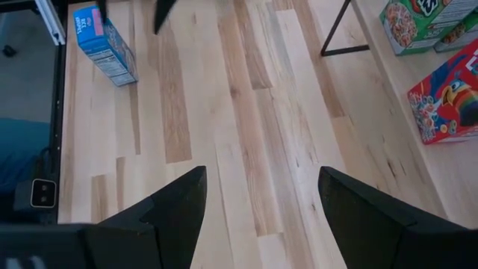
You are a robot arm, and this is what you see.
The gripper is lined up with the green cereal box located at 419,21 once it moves 0.19 m right and 0.08 m up.
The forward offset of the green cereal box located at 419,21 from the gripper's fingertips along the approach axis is 0.21 m.
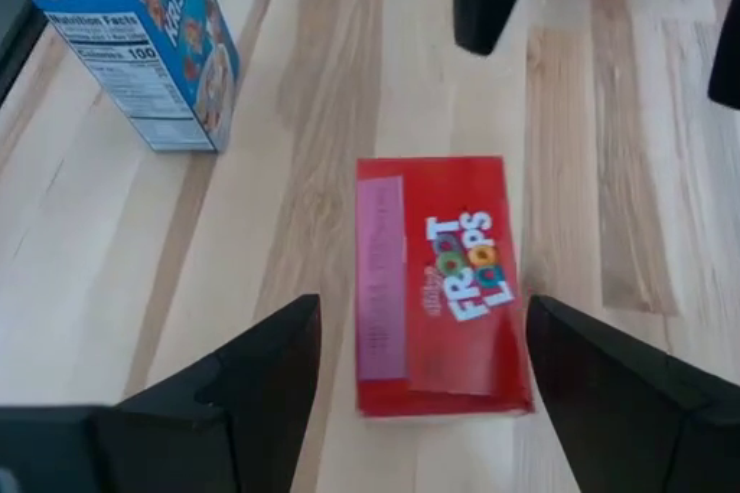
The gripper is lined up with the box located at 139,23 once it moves 0.11 m left and 0.07 m up.
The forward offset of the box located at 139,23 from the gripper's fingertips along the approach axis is 0.11 m.
